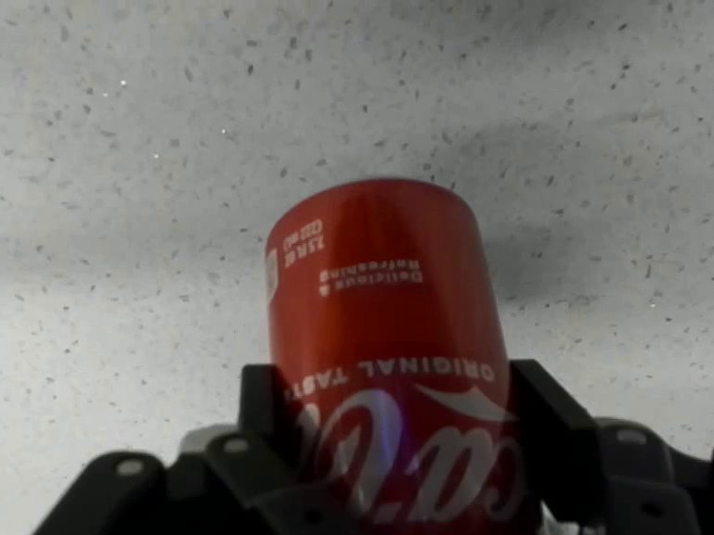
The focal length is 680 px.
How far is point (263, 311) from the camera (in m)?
0.251
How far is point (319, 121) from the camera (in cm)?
20.0
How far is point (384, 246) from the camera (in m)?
0.154
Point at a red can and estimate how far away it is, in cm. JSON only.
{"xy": [376, 314], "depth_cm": 14.6}
